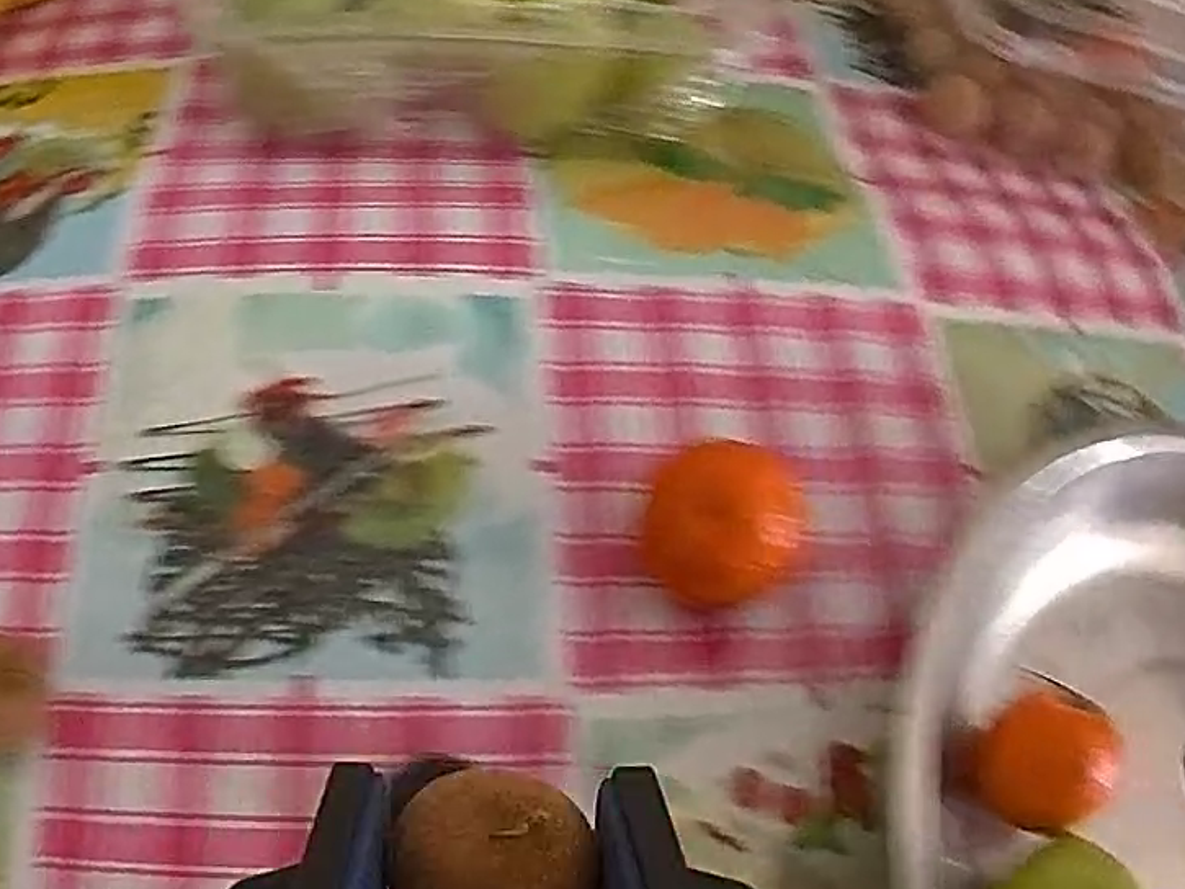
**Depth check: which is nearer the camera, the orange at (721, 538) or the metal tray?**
The orange

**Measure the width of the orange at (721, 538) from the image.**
About 3.8 cm

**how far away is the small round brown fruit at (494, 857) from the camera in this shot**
About 10.8 cm

